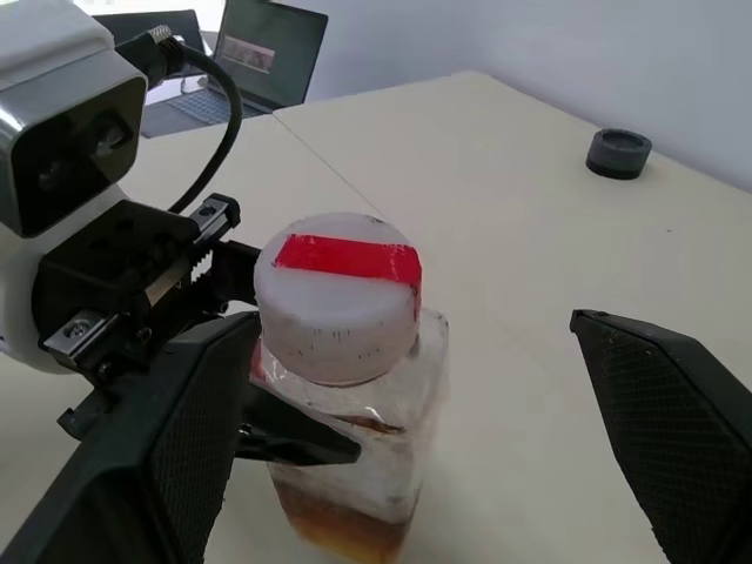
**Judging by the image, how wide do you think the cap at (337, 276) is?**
approximately 1.4 inches

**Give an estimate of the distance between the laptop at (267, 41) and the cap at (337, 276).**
approximately 38.5 inches

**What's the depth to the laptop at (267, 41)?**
approximately 36.7 inches

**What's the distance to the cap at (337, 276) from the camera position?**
approximately 4.1 inches

